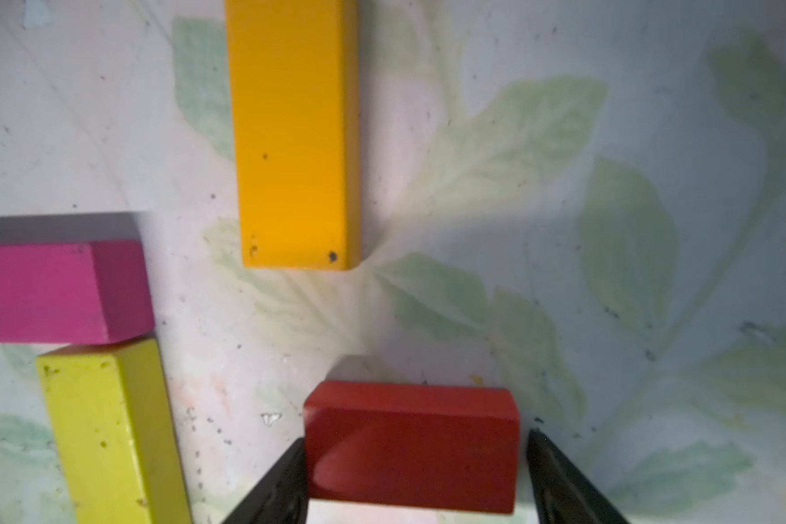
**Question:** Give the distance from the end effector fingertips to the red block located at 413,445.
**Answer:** That's about 0.6in.

